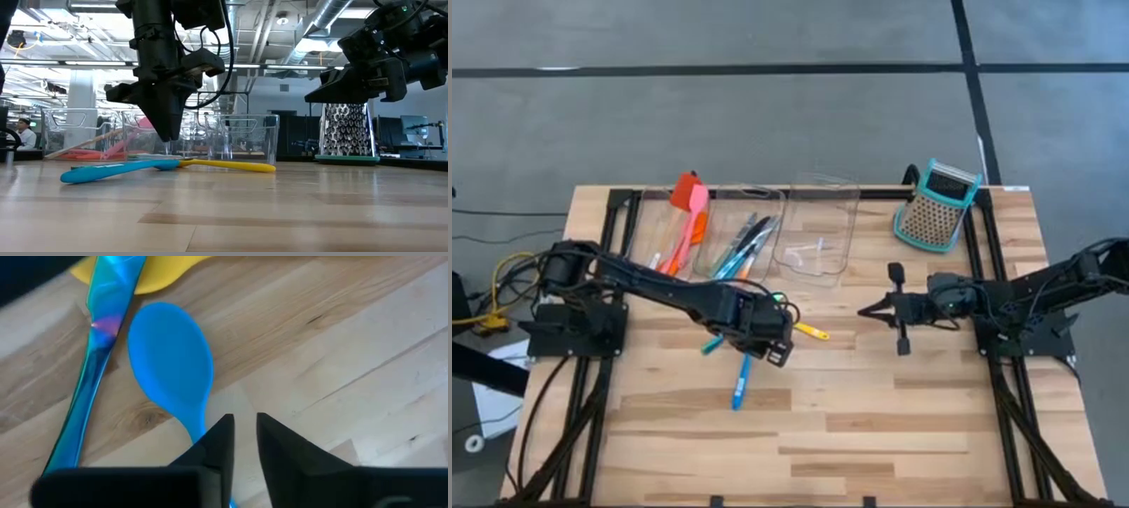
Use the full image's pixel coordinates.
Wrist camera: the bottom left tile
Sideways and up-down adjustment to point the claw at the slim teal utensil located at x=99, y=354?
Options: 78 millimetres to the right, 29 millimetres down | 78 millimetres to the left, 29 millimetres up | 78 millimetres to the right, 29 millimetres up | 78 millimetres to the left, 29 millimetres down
78 millimetres to the left, 29 millimetres up
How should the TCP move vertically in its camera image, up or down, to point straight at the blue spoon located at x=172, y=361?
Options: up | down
up
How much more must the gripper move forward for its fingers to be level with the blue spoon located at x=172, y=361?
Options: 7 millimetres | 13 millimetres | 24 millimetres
24 millimetres
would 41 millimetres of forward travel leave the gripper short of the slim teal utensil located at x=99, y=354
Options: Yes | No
No
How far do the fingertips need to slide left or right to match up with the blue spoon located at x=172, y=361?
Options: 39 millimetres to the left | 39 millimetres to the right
39 millimetres to the left
